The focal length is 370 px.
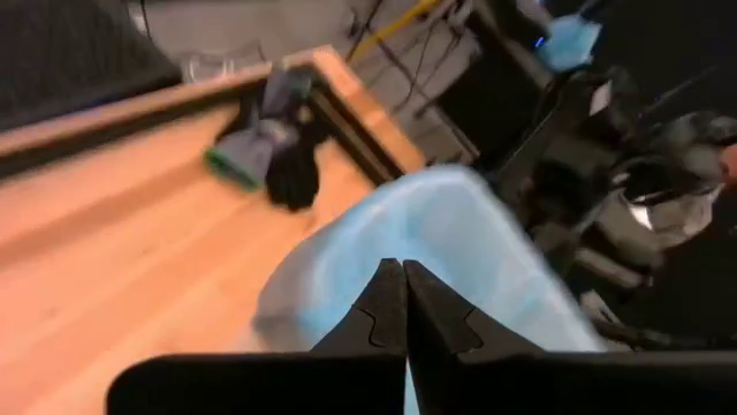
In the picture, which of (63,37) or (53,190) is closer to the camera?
(53,190)

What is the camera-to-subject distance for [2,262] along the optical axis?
31.7 centimetres

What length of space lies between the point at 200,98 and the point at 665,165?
0.527 m

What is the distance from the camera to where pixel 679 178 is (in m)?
0.310

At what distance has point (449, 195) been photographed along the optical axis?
25.6 centimetres

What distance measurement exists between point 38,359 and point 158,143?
0.823 feet

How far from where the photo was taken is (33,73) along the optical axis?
0.586 m

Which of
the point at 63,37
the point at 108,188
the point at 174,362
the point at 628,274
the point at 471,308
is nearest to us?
the point at 174,362

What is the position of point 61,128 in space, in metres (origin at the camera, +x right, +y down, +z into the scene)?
(-0.321, -0.086, 0.382)

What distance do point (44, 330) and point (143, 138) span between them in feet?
0.744

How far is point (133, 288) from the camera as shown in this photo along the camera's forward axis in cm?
36.6

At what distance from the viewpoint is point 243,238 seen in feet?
1.517

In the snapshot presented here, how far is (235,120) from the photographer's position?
51.2 cm

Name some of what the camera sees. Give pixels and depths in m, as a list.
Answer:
- pale blue liner (461,248): 0.266 m

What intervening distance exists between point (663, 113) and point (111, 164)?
2459 mm

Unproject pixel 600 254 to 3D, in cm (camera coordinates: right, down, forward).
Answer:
(19.7, 3.7, 31.8)

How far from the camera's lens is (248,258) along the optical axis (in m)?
0.454

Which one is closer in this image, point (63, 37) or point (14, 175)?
point (14, 175)
